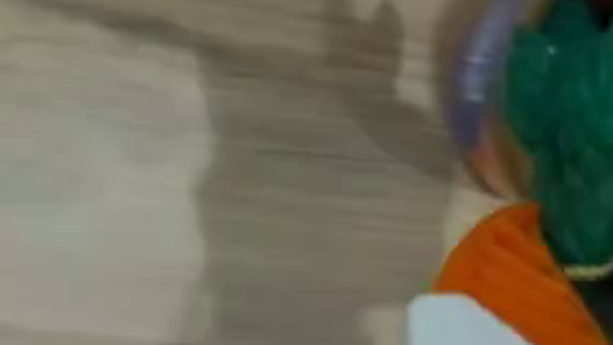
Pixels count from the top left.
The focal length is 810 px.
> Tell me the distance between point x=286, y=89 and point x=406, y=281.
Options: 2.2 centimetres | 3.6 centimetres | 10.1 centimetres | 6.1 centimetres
10.1 centimetres
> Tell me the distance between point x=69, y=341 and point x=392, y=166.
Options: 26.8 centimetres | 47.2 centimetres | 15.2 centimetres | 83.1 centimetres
15.2 centimetres
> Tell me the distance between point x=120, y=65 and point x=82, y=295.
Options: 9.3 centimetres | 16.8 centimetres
9.3 centimetres
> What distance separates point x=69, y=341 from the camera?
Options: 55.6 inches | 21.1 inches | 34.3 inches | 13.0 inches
13.0 inches
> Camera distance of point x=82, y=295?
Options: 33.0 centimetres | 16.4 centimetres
33.0 centimetres
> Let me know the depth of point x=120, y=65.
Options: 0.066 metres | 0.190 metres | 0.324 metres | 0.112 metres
0.324 metres
